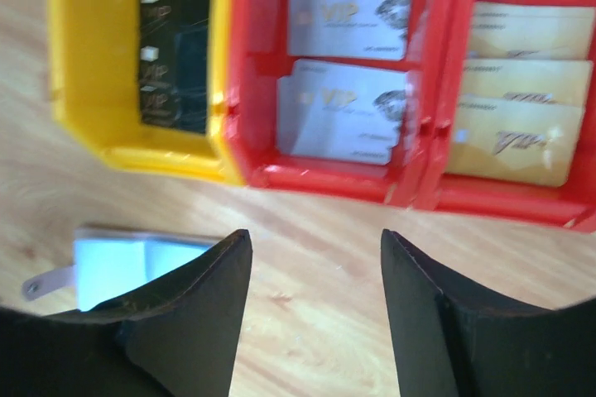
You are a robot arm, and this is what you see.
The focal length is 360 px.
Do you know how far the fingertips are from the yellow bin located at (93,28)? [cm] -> 22.1
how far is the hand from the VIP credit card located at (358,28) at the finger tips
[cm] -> 18.0
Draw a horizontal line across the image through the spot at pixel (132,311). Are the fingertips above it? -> yes
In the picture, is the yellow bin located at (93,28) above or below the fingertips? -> above
